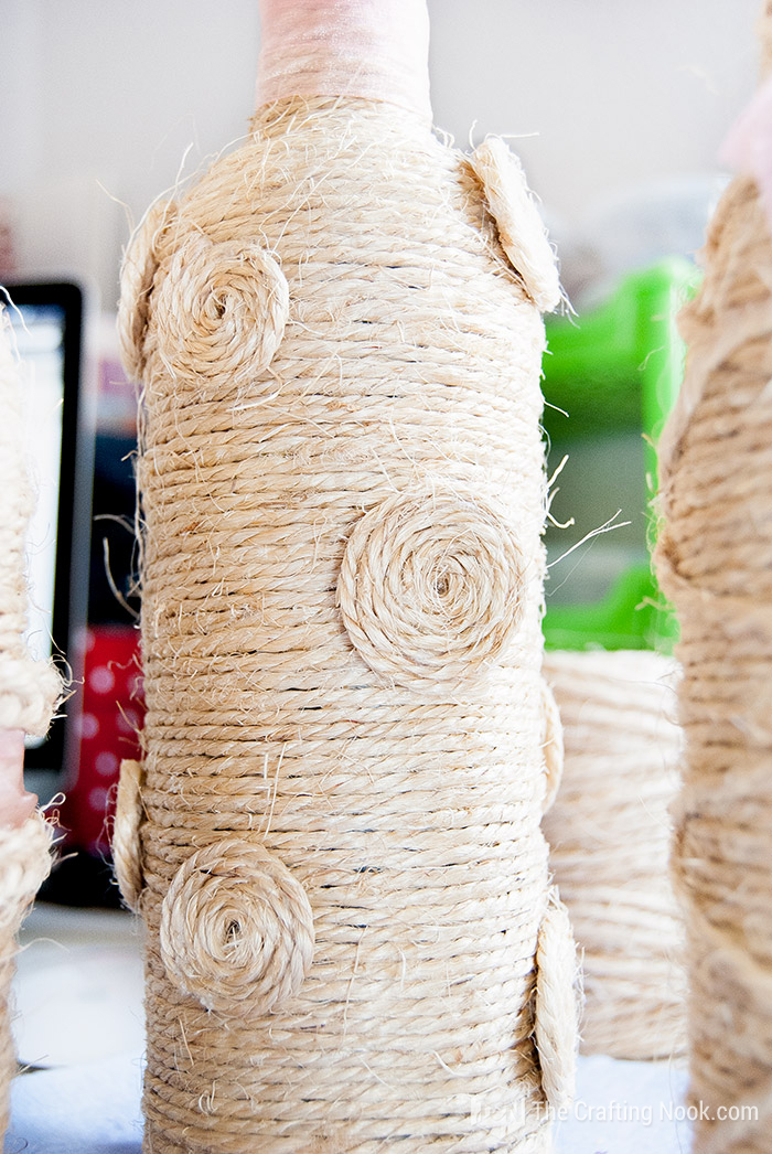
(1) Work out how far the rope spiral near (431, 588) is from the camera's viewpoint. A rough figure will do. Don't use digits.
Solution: twelve inches
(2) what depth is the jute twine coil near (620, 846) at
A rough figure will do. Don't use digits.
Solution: fifteen inches
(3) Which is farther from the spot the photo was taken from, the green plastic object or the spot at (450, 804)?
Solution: the green plastic object
